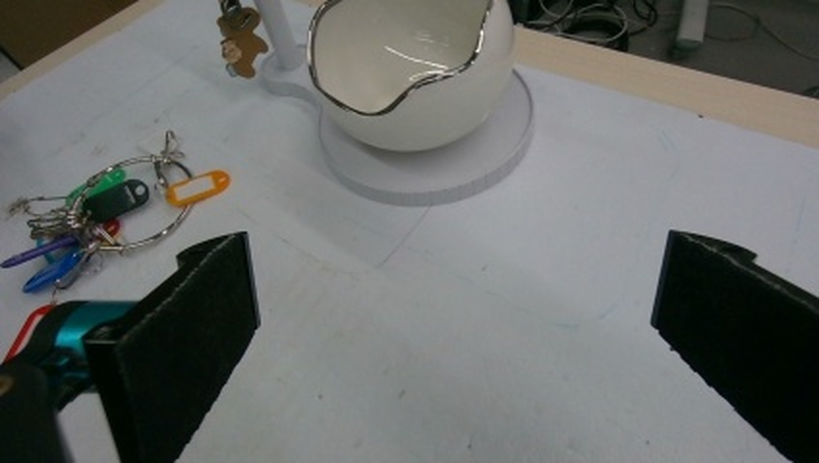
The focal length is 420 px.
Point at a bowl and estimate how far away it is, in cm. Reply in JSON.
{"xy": [410, 56], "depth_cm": 32.2}
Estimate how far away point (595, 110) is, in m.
0.321
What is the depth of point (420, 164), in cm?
29.4
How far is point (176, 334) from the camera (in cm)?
6.5
